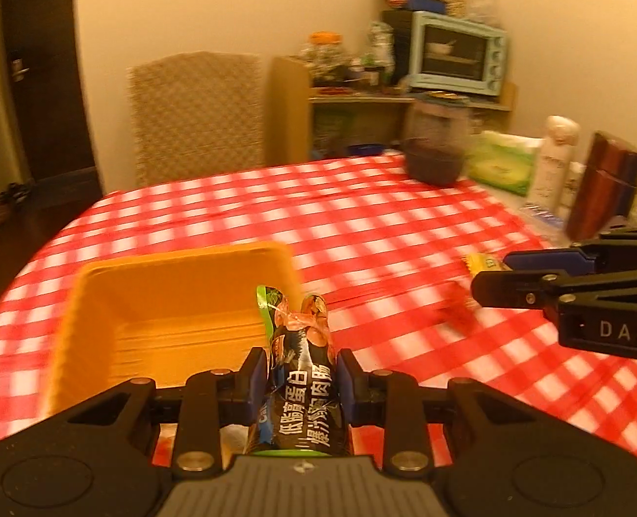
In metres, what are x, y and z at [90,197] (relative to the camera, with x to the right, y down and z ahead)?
(-1.585, -0.436, 2.178)

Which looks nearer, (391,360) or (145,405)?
(145,405)

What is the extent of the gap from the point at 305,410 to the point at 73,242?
495 millimetres

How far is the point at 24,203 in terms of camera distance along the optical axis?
212.8cm

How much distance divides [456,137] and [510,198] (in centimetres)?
17.0

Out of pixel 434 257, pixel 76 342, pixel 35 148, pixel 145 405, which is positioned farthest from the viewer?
pixel 35 148

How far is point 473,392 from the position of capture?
0.09 m

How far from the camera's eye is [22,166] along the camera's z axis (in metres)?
2.25

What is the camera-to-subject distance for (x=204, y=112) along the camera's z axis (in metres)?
1.08

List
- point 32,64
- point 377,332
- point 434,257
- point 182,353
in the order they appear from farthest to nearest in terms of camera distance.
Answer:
point 32,64
point 434,257
point 377,332
point 182,353

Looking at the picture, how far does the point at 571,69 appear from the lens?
3.043ft

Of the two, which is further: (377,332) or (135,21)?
(135,21)

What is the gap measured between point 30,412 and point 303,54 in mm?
1299

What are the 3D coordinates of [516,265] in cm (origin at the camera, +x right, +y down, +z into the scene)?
(11.7, 0.4, 19.3)

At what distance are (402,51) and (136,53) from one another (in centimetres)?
97.5

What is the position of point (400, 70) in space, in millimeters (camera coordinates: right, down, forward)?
(310, -699, 1211)

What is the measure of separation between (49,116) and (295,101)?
8.018 feet

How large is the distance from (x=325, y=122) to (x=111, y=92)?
2.832 ft

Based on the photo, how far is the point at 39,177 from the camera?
2419 mm

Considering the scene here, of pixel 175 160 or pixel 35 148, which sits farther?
pixel 35 148

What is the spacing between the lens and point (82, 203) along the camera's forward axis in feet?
6.93

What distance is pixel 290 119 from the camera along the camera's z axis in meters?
1.19

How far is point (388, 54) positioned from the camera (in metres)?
1.20
